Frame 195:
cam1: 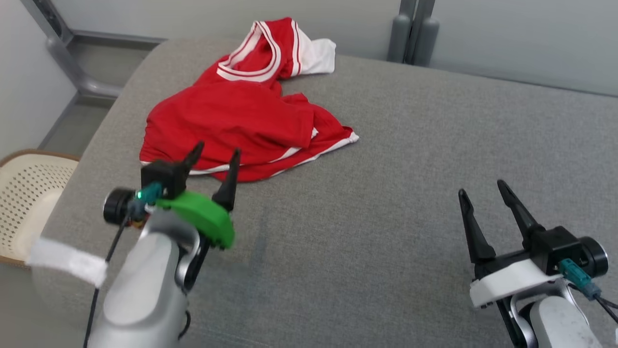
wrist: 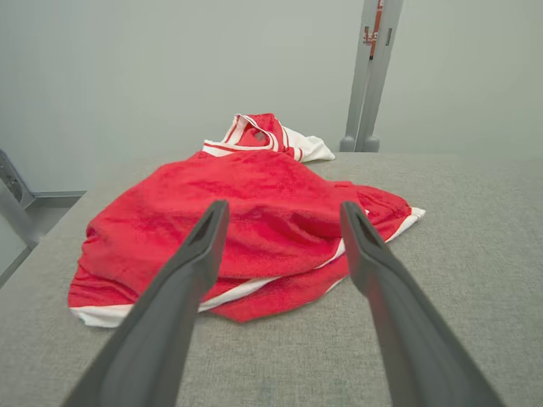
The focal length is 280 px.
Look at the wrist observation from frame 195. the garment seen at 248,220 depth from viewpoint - 22.2cm.
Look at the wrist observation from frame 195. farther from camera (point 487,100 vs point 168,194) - Point 487,100.
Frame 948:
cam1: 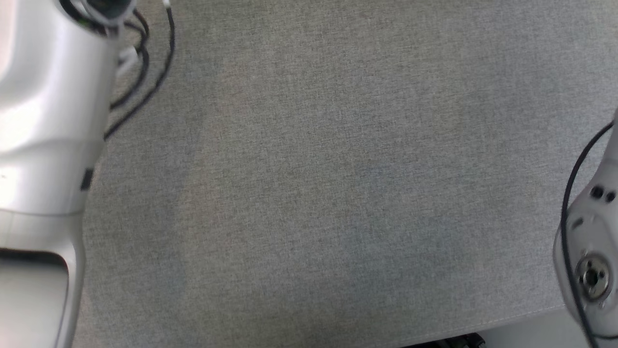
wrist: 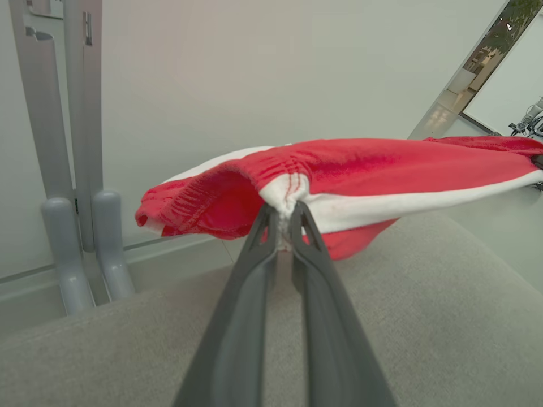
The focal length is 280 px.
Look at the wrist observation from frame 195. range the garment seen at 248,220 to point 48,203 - 101.9cm.
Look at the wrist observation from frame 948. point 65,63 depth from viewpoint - 30.5cm.
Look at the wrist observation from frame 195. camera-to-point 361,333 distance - 21.4cm.
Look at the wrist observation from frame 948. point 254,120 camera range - 52.7cm.
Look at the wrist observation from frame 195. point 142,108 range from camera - 71.3cm.
